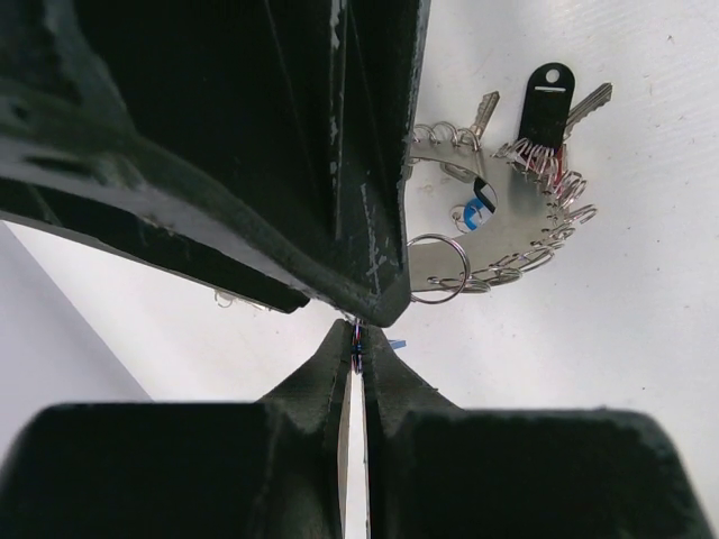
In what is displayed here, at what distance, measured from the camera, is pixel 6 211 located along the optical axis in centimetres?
6.8

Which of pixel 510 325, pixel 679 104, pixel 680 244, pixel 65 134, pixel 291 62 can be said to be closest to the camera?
pixel 65 134

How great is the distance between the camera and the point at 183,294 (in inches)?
17.39

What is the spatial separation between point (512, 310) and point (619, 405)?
0.105m

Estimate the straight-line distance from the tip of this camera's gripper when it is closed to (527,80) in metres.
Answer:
0.160

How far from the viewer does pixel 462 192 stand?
267 mm

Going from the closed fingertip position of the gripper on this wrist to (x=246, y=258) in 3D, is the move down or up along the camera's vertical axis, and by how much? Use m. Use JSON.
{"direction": "up", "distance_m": 0.020}

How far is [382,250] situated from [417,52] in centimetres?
3.8

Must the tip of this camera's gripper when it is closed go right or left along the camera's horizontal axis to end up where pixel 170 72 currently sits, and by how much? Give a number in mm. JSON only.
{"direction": "left", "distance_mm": 20}

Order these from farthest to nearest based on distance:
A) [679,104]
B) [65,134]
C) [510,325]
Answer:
[510,325] > [679,104] > [65,134]

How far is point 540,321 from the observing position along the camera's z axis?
11.64 inches

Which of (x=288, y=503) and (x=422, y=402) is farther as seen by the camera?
(x=422, y=402)

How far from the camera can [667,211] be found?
22.8 centimetres

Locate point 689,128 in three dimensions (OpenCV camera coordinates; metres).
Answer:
(0.155, -0.069, 0.205)

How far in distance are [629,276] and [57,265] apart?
1.869 feet

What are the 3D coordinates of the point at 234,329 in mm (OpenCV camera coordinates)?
(-125, 55, 439)

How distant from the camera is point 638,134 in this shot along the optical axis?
0.214m

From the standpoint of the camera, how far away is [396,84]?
8.0 centimetres

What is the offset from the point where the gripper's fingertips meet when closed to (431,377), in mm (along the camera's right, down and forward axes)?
(60, 69, 218)

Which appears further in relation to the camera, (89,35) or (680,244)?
(680,244)

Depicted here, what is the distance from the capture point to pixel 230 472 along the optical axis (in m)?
0.031

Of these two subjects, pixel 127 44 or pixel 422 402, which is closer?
pixel 127 44

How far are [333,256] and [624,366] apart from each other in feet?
0.934

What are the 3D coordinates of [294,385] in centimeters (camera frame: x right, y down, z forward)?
(-1.3, 2.2, 8.7)

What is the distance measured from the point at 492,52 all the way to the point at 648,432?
0.228 meters

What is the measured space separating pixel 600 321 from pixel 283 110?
0.903ft

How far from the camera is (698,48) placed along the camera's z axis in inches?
7.43
